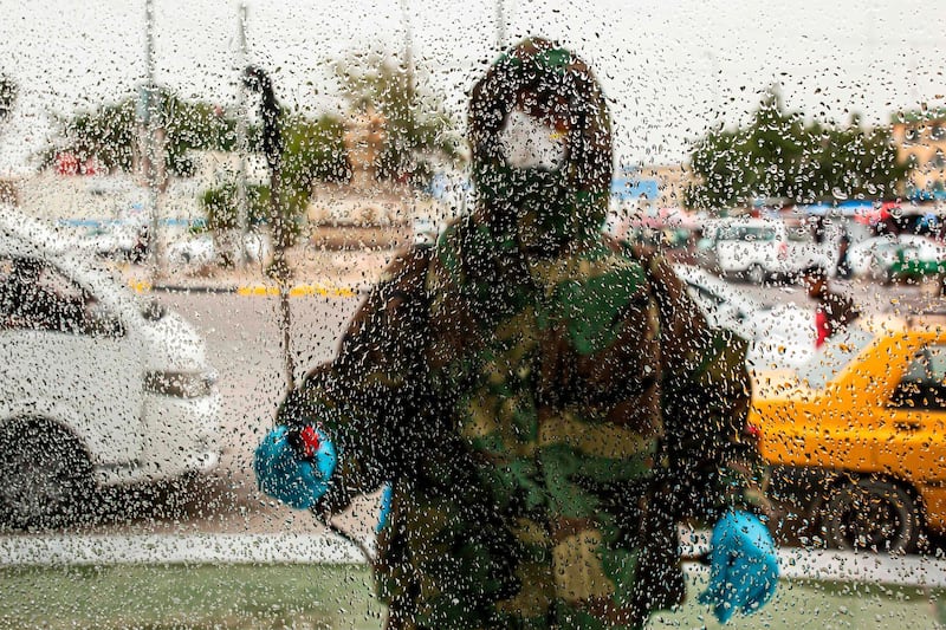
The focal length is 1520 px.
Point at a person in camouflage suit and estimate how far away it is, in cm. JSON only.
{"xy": [533, 394], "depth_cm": 265.6}
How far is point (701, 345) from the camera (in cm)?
261.8
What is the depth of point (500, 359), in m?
2.687
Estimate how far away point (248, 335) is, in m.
3.008
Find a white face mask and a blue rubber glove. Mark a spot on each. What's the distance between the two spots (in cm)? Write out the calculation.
White face mask: pixel (531, 142), depth ≈ 264.5 cm
Blue rubber glove: pixel (740, 566), depth ≈ 258.0 cm
Gap across the image ≈ 80.6 cm
Depth gap = 264.5 − 258.0 = 6.5 cm
Total distance = √(gap across the image² + depth gap²) = √(80.6² + 6.5²) = 80.9 cm
